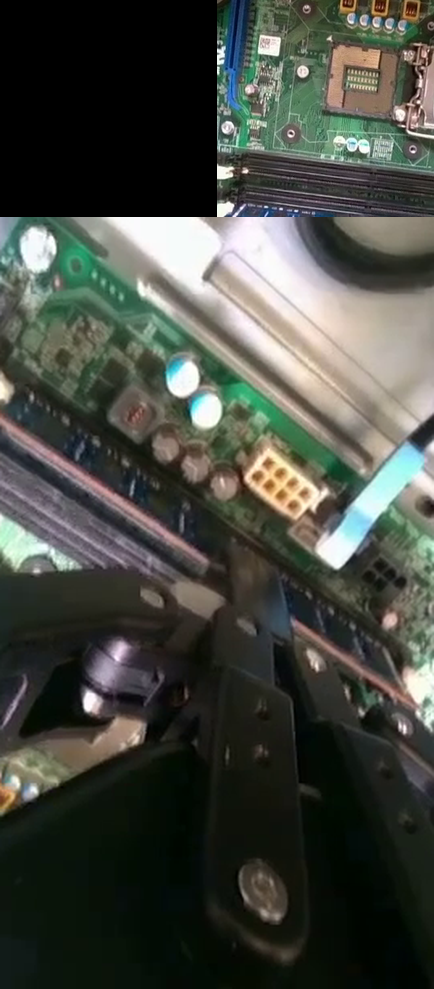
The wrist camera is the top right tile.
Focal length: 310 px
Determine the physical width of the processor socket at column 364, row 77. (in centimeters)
4.0cm

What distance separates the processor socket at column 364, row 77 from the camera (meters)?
0.188m

